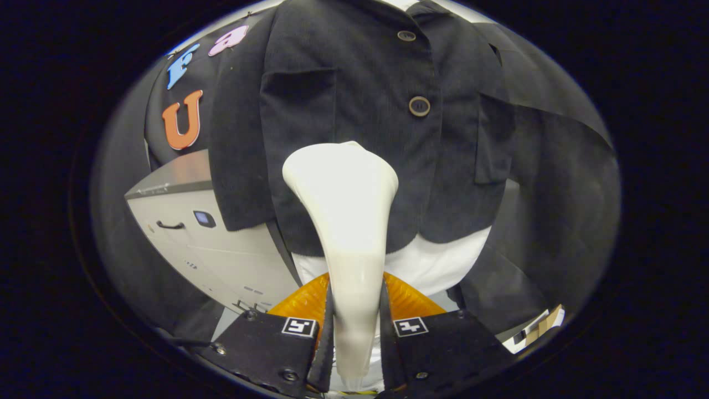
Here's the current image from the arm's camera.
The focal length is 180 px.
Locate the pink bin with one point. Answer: No pink bin in view, so I can't say.
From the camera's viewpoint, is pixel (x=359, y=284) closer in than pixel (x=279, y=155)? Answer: Yep
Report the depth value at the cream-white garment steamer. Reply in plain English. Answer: Seen from the camera, the cream-white garment steamer lies at a depth of 12.1 cm.
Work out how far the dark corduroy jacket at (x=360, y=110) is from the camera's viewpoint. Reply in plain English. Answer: The dark corduroy jacket at (x=360, y=110) is at a depth of 16.0 cm.
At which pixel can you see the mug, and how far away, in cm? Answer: I can't find the mug in this picture.
